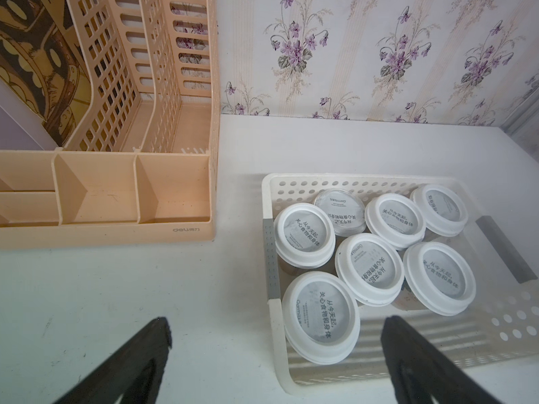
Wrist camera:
remaining TCP advance to the cup @ (320,316): 76 millimeters.
the cup @ (320,316) left or right of hand: Right.
